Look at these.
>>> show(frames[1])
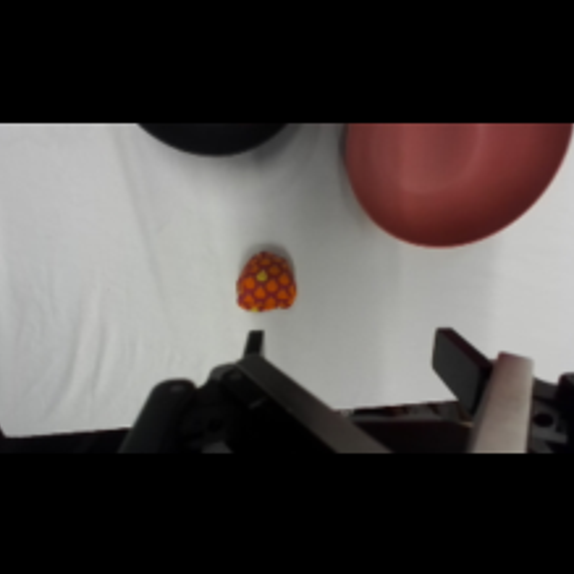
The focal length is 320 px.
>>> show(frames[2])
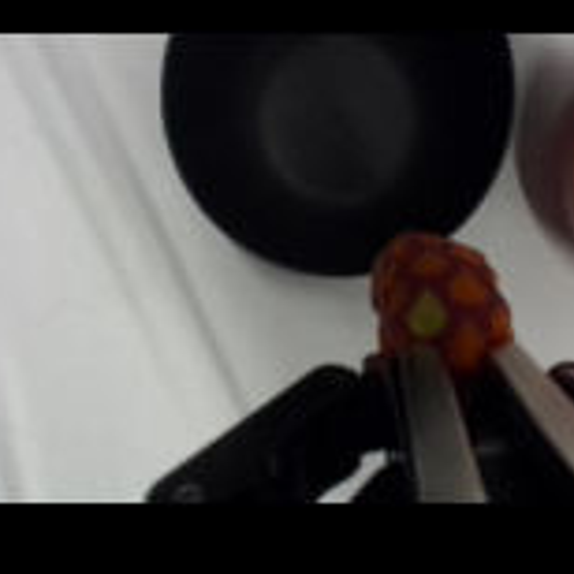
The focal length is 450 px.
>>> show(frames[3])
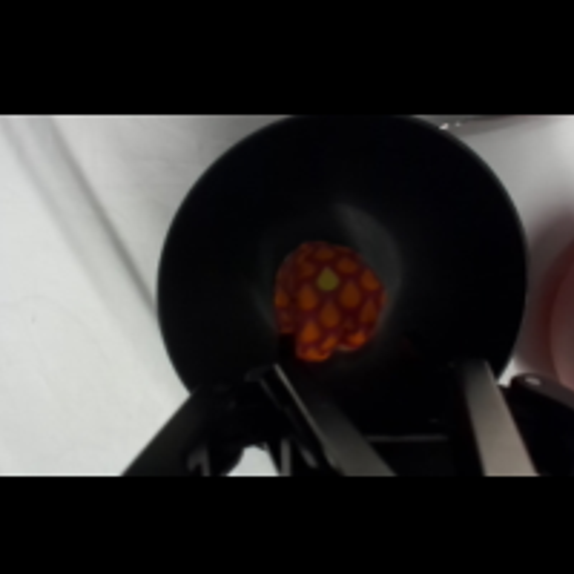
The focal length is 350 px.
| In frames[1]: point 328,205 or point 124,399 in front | point 328,205 |
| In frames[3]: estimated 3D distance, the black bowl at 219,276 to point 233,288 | 1.3 centimeters |
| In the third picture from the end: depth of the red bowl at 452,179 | 31.6 centimeters |
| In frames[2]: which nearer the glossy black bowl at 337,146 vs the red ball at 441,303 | the red ball |
